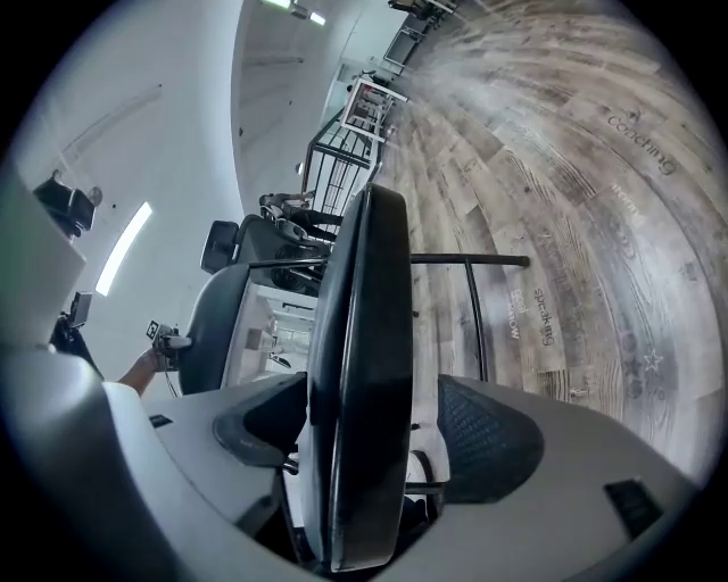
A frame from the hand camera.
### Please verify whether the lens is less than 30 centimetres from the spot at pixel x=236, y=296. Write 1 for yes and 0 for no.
0

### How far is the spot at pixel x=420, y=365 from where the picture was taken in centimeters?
Roughly 61.1 centimetres

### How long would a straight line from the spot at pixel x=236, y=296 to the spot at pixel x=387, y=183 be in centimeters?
Roughly 165.6 centimetres

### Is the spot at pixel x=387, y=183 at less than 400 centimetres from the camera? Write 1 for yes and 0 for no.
1

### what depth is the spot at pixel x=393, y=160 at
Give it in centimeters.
Roughly 156.4 centimetres

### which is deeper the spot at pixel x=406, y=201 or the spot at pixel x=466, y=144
The spot at pixel x=406, y=201

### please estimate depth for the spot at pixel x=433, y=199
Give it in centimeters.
Roughly 75.6 centimetres

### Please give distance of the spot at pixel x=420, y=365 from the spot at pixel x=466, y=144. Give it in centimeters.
Roughly 96.6 centimetres

